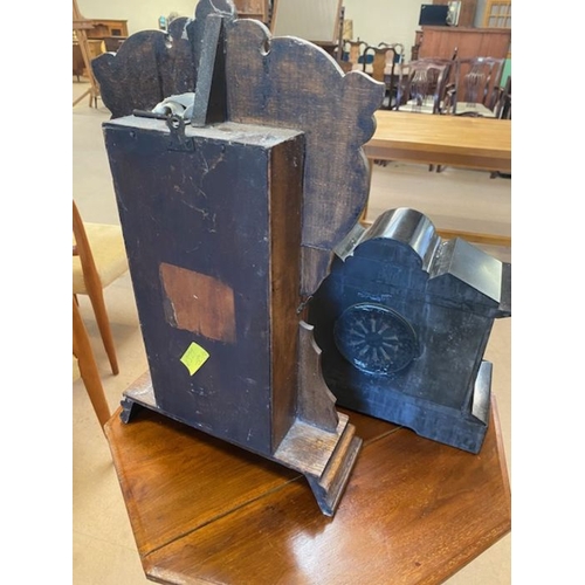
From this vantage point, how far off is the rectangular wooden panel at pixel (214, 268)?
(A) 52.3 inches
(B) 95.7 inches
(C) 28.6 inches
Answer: (C) 28.6 inches
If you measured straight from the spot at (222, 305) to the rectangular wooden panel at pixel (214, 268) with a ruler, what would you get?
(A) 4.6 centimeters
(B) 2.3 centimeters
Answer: (A) 4.6 centimeters
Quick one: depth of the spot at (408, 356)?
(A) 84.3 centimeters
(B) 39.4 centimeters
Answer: (A) 84.3 centimeters
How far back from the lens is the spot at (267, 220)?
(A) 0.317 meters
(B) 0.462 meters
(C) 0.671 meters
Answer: (C) 0.671 meters
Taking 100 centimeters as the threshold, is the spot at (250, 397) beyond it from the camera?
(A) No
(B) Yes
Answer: (A) No
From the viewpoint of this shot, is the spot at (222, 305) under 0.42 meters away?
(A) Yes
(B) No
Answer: (B) No
